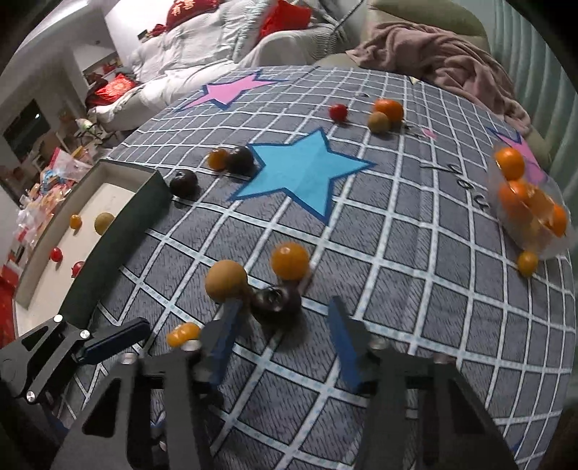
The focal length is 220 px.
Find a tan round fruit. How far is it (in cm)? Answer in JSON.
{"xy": [227, 280], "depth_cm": 12.2}
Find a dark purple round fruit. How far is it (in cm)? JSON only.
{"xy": [276, 301], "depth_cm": 11.1}
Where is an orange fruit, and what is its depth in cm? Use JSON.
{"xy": [290, 261], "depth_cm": 12.8}
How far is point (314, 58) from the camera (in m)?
0.655
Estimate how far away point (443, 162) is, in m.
0.177
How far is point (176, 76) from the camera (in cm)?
105.8
